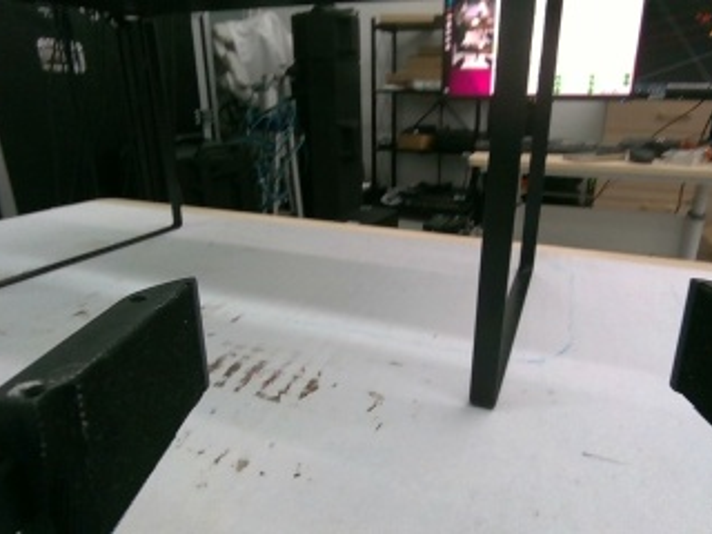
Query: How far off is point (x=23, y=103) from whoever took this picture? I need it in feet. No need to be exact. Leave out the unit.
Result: 6
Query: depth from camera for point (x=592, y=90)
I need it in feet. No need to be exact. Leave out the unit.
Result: 5
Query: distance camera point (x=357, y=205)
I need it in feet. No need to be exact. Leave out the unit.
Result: 9
